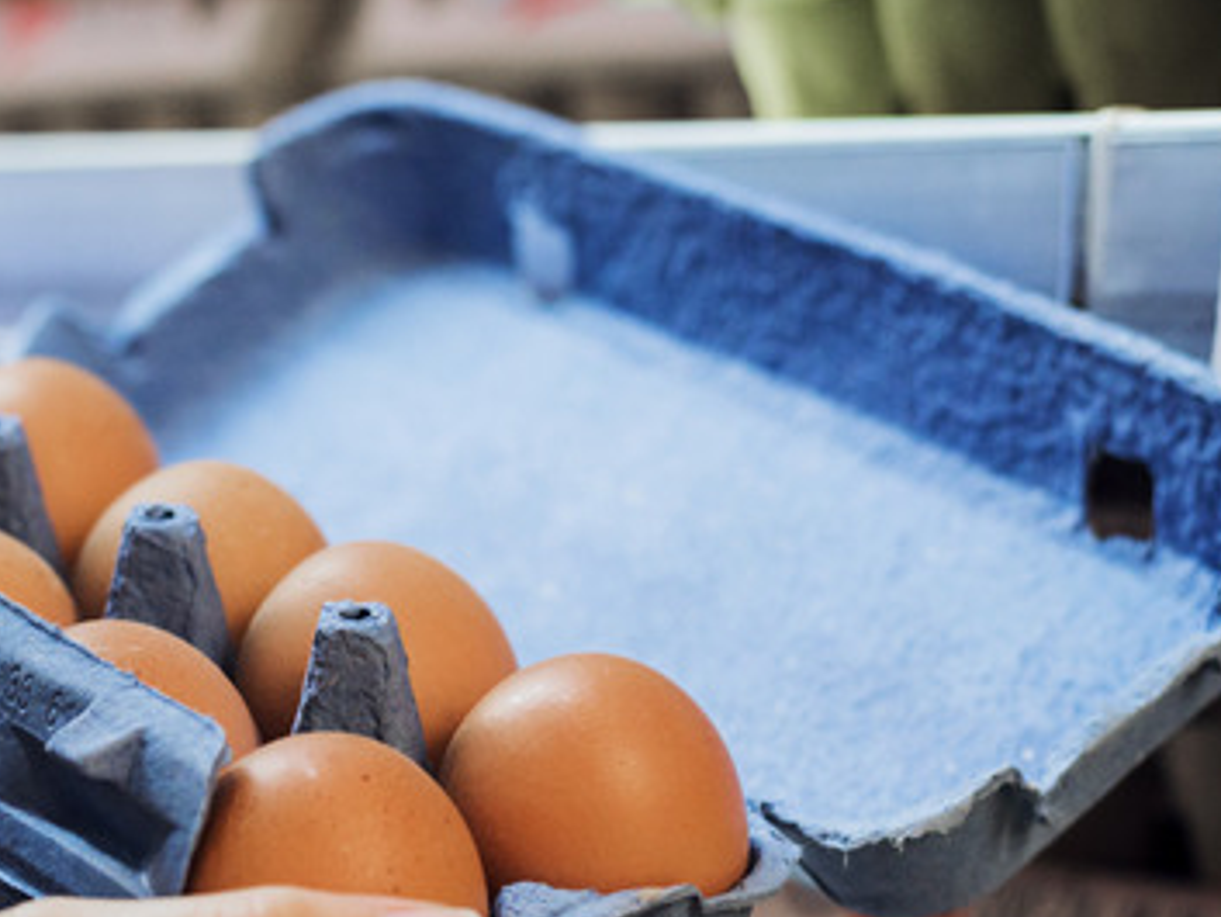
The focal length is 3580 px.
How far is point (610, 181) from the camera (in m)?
0.644
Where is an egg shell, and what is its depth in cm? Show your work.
Pixel: (600, 780)
Edges: (454, 738), (748, 825)
Size in pixels = √((748 - 454)² + (825 - 738)²) = 307 px
Physical size ≈ 4.2 cm
Depth = focal length · physical size / size in pixels = 3580 · 4.2 / 307 = 49.0 cm
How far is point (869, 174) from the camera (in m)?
0.627
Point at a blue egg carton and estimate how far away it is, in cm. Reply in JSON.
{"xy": [586, 486], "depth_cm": 61.9}
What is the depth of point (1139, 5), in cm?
61.6
